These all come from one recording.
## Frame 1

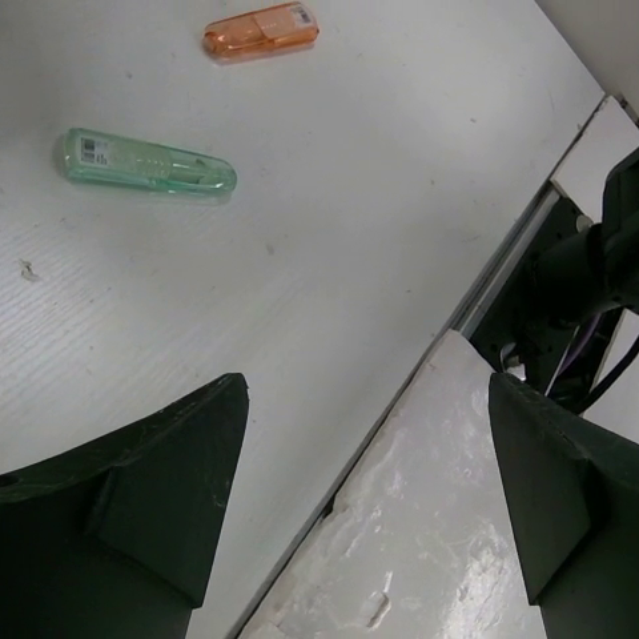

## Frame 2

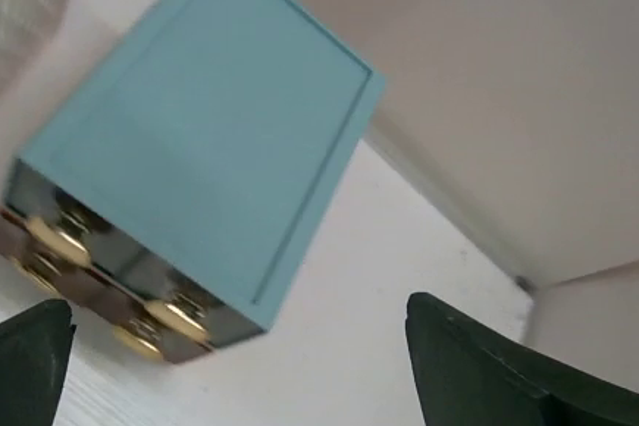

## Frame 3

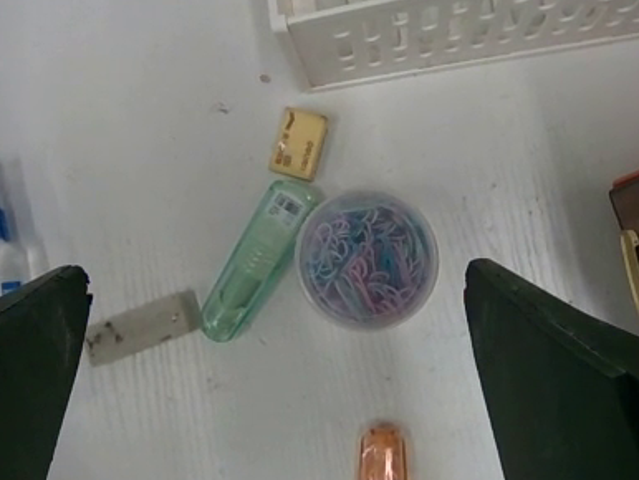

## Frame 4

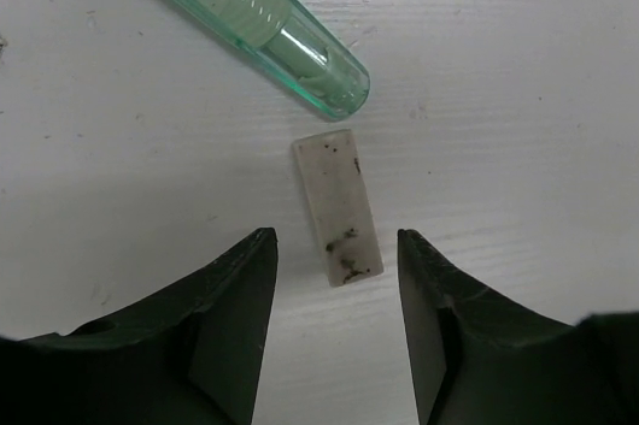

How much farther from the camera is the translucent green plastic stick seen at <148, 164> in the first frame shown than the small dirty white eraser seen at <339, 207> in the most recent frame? 10.2 cm
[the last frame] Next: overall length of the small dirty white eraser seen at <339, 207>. Approx. 5.4 cm
